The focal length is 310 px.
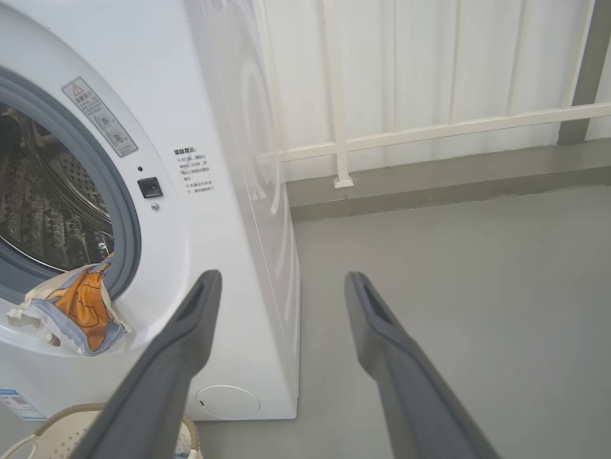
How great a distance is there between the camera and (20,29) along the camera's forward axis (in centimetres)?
24.4

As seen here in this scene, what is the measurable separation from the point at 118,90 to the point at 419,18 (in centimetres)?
92.0

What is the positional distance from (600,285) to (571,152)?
0.596 metres

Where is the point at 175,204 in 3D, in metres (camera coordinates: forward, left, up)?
(0.335, 0.145, 0.027)

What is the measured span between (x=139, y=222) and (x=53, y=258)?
1.004 ft

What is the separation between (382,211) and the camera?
105.9cm

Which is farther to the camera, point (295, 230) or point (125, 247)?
point (295, 230)

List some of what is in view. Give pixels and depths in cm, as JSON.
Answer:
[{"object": "white railing", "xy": [440, 131], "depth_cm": 103.4}]

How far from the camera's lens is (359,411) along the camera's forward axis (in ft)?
1.759

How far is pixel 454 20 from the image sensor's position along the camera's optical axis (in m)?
0.893

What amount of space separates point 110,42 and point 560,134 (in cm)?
137.7

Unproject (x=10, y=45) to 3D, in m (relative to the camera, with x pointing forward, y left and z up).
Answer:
(0.251, 0.273, 0.172)

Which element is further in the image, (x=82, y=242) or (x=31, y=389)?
(x=82, y=242)

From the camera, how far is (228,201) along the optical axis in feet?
1.031

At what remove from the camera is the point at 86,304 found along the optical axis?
393 mm

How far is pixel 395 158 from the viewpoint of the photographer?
1.159 m

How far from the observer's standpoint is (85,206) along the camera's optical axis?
676 millimetres

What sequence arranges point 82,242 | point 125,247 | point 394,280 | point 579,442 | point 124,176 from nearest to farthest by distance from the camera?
point 124,176, point 125,247, point 579,442, point 82,242, point 394,280
